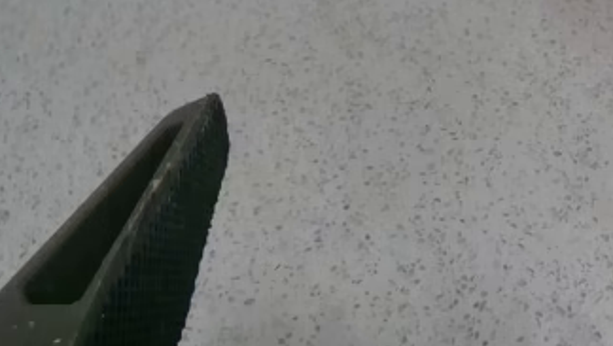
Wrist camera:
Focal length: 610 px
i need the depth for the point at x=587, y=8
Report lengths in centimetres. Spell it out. Forty-one centimetres
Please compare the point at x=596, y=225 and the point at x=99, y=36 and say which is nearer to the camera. The point at x=596, y=225
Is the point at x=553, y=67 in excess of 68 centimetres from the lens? No
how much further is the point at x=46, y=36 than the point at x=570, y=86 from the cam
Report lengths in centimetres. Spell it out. Twelve centimetres
